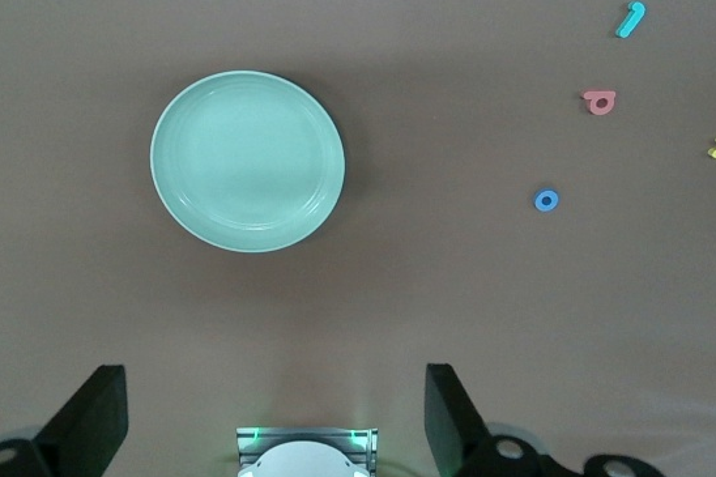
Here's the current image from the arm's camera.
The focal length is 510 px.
- Within 1.6 inches, is the end effector aimed at the green plate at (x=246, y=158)?
- No
- Looking down the gripper's axis, how far ahead of the tips is the green plate? (Unit: inches) Use a full sentence.
- Along the tool axis, the green plate sits beyond the tool tip by 14.9 inches.
